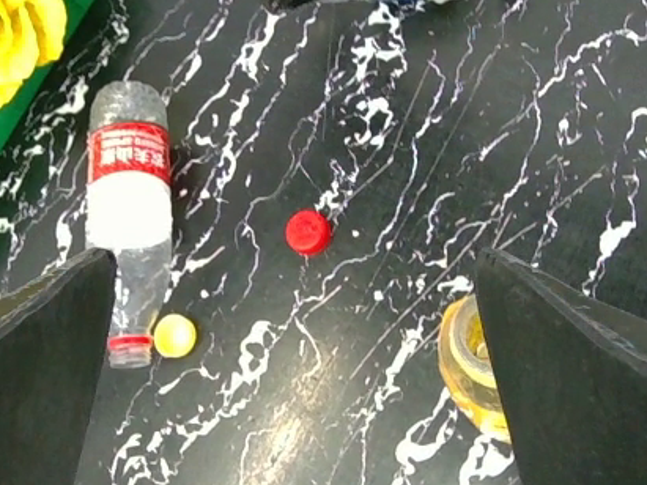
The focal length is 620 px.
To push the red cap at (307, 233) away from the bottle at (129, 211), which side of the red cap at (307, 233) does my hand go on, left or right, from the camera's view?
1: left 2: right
1
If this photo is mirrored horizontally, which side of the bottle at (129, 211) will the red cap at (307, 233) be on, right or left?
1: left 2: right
1
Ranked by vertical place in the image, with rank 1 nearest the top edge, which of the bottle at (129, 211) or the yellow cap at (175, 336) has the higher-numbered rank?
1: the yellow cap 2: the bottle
1
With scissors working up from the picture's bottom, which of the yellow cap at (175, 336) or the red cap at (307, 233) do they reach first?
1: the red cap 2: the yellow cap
2
